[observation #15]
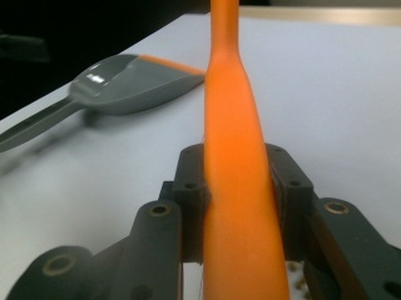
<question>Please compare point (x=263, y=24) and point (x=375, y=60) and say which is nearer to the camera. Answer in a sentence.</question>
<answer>Between point (x=375, y=60) and point (x=263, y=24), the nearer to the camera turns out to be point (x=375, y=60).</answer>
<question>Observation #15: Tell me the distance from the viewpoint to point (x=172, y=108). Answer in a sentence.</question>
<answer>Point (x=172, y=108) appears at a camera distance of 0.32 metres.</answer>
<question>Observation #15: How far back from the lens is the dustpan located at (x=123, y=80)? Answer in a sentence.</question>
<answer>The distance from the camera to the dustpan located at (x=123, y=80) is 0.41 metres.</answer>
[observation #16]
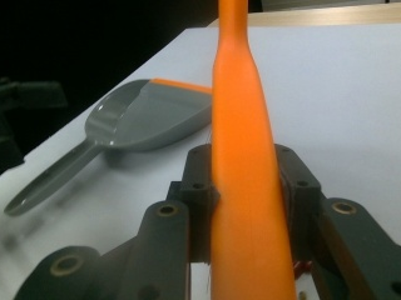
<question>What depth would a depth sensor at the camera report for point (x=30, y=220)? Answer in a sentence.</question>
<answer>The camera is separated from point (x=30, y=220) by 0.31 metres.</answer>
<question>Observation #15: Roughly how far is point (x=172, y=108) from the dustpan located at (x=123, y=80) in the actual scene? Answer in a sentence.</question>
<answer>In the real scene, point (x=172, y=108) and the dustpan located at (x=123, y=80) are separated by 0.14 metres, point to point.</answer>
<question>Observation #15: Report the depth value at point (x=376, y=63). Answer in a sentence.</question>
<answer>The z-distance from the camera to point (x=376, y=63) is 0.27 metres.</answer>
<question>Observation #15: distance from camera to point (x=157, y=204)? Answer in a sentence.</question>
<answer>Seen from the camera, point (x=157, y=204) lies at a depth of 0.07 metres.</answer>
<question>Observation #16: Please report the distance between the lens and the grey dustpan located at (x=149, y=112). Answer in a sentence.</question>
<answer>The picture puts the grey dustpan located at (x=149, y=112) at a depth of 0.37 metres.</answer>
